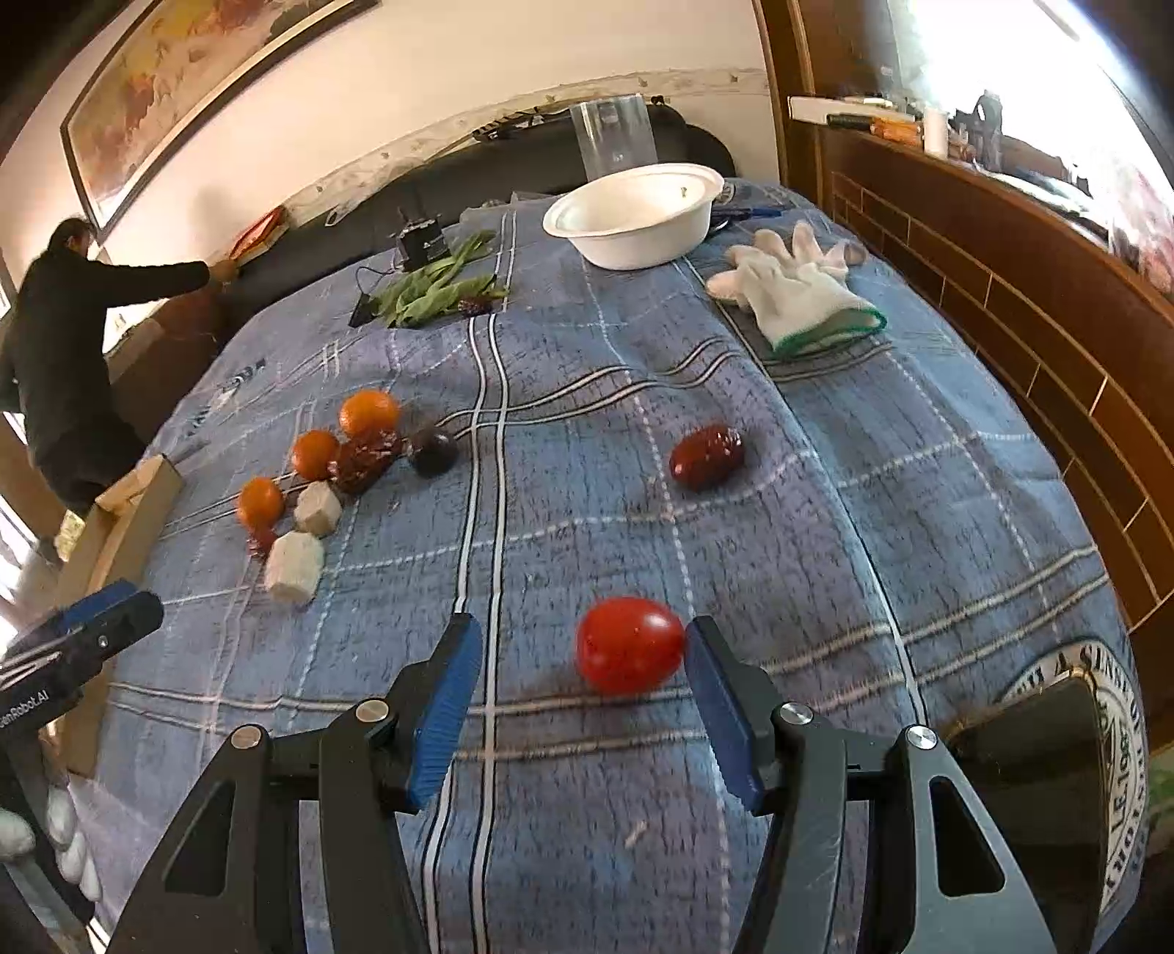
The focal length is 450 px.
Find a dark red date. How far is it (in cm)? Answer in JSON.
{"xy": [706, 455], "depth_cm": 16.9}
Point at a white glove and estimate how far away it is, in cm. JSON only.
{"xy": [800, 293], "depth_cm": 21.5}
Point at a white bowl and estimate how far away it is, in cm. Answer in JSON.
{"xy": [635, 213], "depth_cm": 34.9}
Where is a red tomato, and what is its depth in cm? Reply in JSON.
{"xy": [630, 645], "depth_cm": 11.8}
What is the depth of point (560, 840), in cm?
10.6
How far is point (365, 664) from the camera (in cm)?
15.9
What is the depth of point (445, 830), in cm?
11.3
